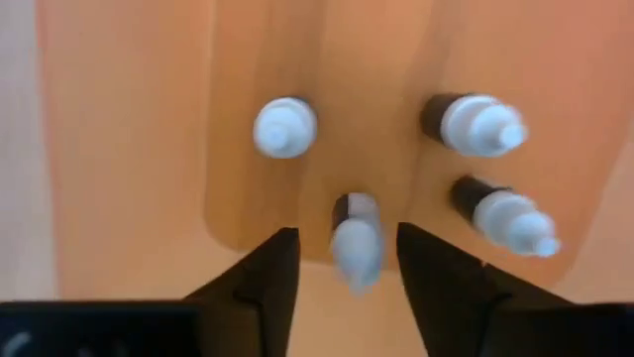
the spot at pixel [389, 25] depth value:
113 mm
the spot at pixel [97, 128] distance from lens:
125 mm
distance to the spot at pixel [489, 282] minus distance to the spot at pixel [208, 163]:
-62 mm
